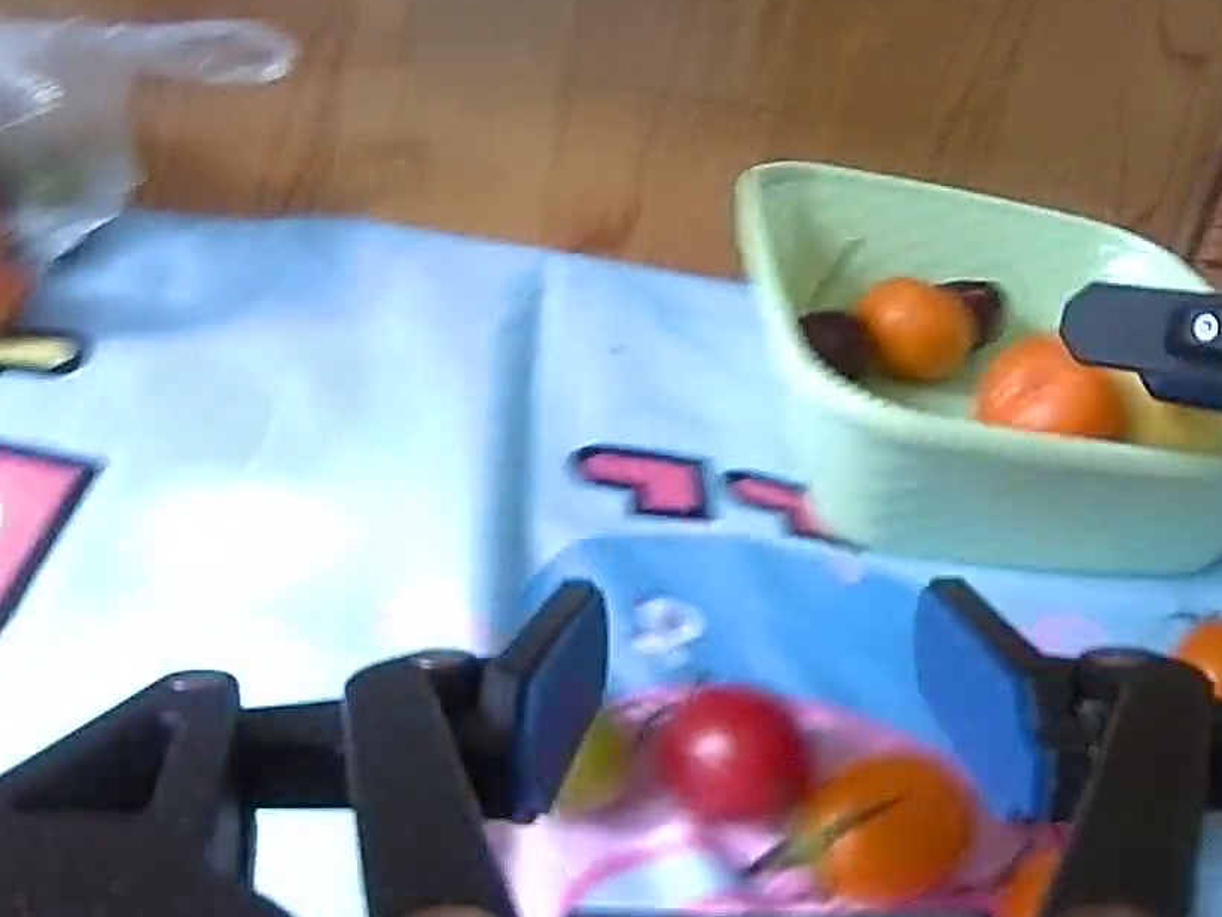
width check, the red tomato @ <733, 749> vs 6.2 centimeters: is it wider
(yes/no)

No.

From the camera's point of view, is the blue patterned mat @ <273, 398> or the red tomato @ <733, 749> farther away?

The blue patterned mat.

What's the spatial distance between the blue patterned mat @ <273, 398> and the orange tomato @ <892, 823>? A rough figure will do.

20 centimeters.

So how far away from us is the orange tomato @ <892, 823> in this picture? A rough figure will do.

19 centimeters.

